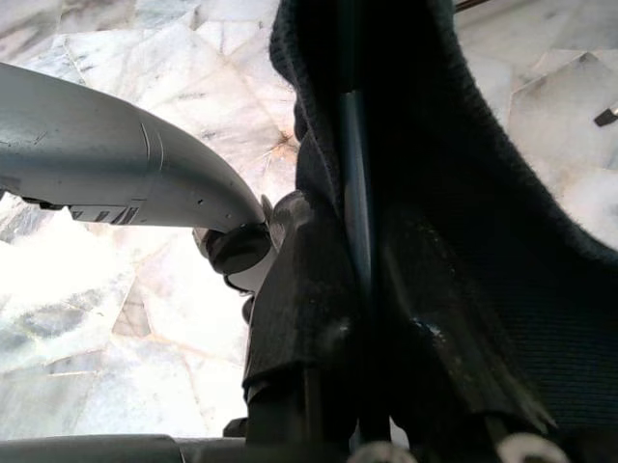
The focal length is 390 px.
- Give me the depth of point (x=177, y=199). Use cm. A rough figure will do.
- 30 centimetres
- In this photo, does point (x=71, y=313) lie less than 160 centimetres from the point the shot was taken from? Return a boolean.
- True
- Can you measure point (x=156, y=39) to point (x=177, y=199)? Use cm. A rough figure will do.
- 99 centimetres
